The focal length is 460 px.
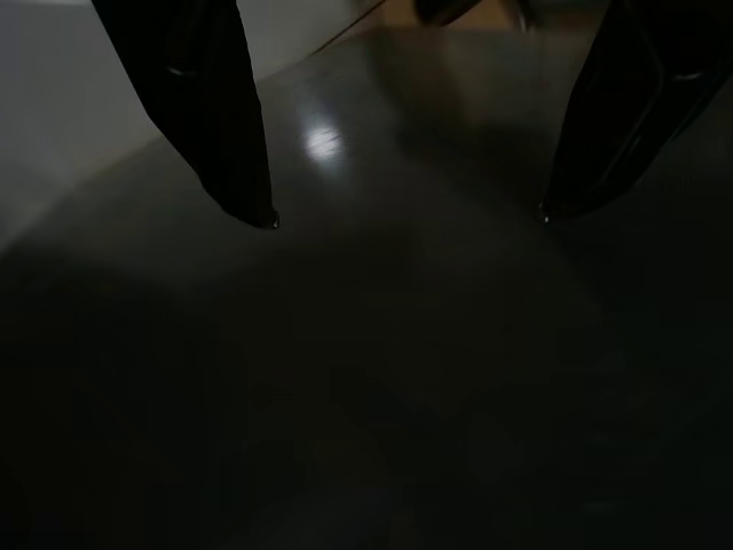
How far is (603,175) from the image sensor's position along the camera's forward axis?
0.087 meters

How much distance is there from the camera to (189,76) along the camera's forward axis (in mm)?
67
